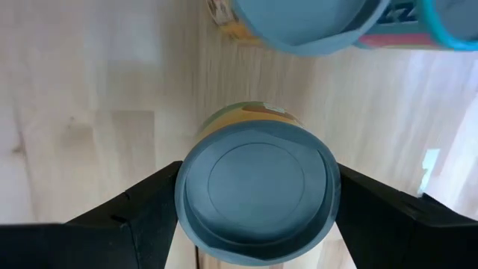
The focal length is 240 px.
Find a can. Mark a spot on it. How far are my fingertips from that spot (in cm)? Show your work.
Where the fingertips would meet: pixel (261, 174), depth ≈ 10.9 cm
Can: pixel (258, 196), depth ≈ 9.6 cm
Ahead = object depth - fingertip depth = 9.6 - 10.9 = -1.3 cm
Right of the fingertips ≈ -0.2 cm
Down from the fingertips ≈ 0.6 cm
Distance = sqrt(ahead^2 + right^2 + down^2) = sqrt((-1.3)^2 + (-0.2)^2 + 0.6^2) = 1.4 cm
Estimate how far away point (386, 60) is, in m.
0.159
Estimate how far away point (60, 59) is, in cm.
15.6
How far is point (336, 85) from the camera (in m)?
0.157
